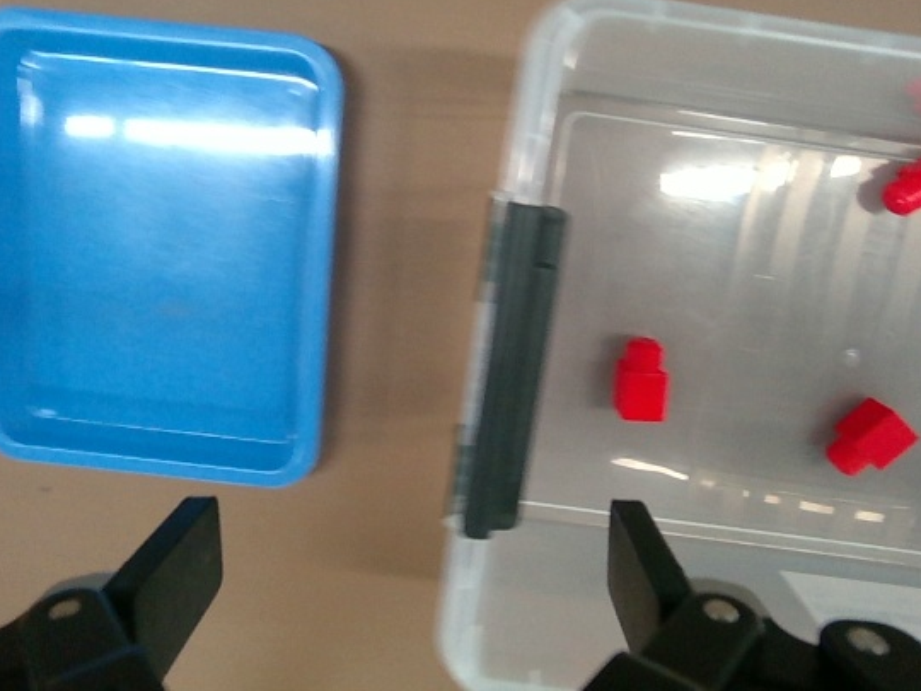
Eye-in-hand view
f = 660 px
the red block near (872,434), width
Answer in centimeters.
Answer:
That'd be about 5.9 cm.
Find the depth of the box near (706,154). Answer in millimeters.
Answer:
480 mm.
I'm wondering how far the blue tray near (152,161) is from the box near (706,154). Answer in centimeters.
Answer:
I'd say 40.8 cm.
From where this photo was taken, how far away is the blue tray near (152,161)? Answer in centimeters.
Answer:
The blue tray near (152,161) sits about 48.9 cm away.
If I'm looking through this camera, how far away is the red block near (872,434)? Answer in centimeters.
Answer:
Roughly 48.8 cm.
